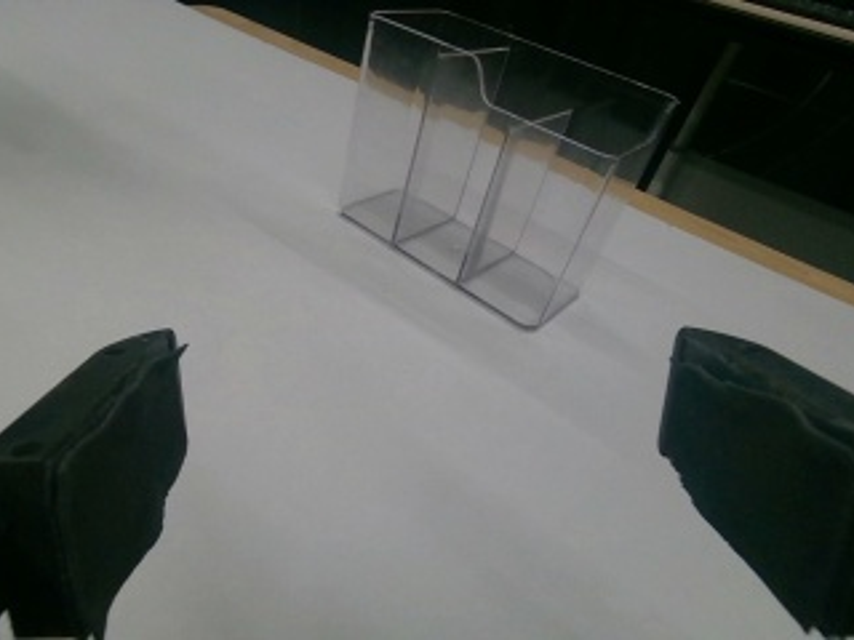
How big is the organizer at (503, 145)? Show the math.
True span: about 13.2 cm
Edges: (352, 117), (614, 218)
Apparent span = sqrt((614 - 352)^2 + (218 - 117)^2) = 281 px
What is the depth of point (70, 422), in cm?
6.6
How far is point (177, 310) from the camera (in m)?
0.233
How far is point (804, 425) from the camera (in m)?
0.065
